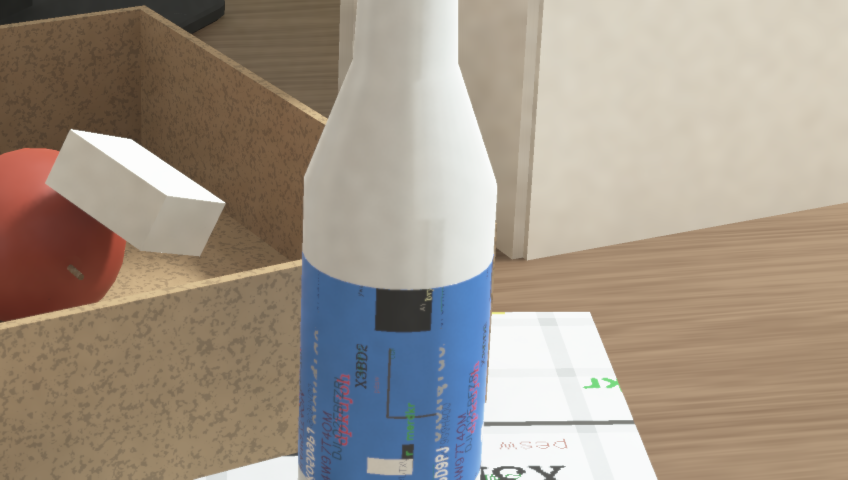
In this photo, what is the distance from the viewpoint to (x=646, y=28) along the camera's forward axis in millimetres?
954

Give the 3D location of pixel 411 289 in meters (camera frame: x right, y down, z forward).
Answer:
(-0.004, 0.015, 0.659)

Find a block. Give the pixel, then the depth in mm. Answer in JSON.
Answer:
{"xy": [135, 193], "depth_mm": 810}

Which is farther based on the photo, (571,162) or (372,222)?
(571,162)

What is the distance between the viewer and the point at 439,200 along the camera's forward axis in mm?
651

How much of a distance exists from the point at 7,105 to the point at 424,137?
1.369 feet

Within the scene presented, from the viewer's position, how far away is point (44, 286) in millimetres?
846

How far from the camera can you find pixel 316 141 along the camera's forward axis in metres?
0.911

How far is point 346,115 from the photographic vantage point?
65.5 cm

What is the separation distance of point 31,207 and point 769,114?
355 millimetres

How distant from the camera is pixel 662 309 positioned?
0.929 metres

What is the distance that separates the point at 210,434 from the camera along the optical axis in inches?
30.51

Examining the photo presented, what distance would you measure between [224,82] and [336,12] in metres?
0.331

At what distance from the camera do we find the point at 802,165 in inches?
40.47

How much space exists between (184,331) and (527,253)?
253 millimetres

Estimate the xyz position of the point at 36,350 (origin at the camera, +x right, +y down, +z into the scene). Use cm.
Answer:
(-12.8, 3.7, 72.3)

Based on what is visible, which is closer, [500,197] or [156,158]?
[156,158]

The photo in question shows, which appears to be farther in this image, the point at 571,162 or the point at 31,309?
the point at 571,162
